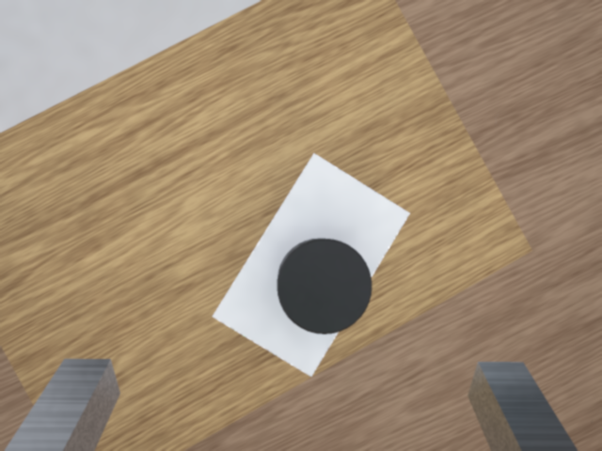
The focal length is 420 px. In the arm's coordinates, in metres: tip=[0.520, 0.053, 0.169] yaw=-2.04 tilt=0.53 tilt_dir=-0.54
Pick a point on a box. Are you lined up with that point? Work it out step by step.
Box: at (296, 222)
Going straight down, the gripper lands at: (287, 308)
Error right in the image ≈ 0.007 m
Error up in the image ≈ 0.053 m
Image right, in the arm's axes = (cos(yaw), sin(yaw)) = (cos(-2.04), sin(-2.04)) = (-0.452, -0.892)
Image up, in the arm's axes = (-sin(yaw), cos(yaw)) = (0.892, -0.452)
Move = error right · image right + error up · image up = 0.007 · (-0.452, -0.892) + 0.053 · (0.892, -0.452) = (0.044, -0.030) m
New position = tip + move = (0.520, 0.053) + (0.044, -0.030) = (0.564, 0.023) m
Distance to move = √(0.044² + (-0.030)²) = 0.053 m
Lined up (within 0.02 m)? 0.053 ≥ 0.02, so no
